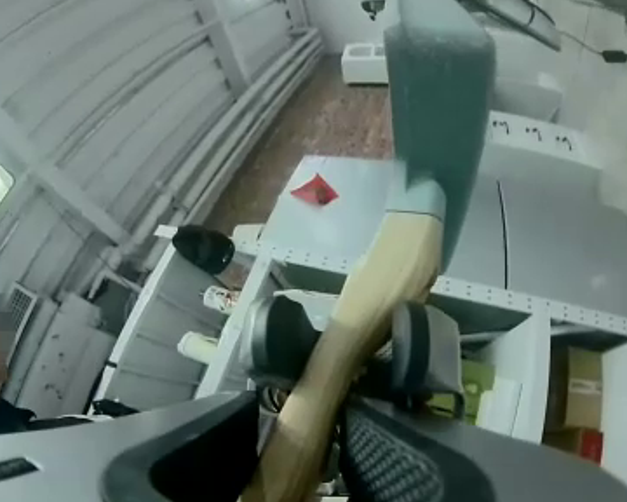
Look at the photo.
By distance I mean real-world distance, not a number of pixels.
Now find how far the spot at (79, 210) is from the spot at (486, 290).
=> 1.98 metres
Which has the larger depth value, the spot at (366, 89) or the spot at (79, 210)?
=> the spot at (366, 89)
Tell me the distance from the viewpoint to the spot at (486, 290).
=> 0.67 metres
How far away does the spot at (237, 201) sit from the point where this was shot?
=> 2.05 metres
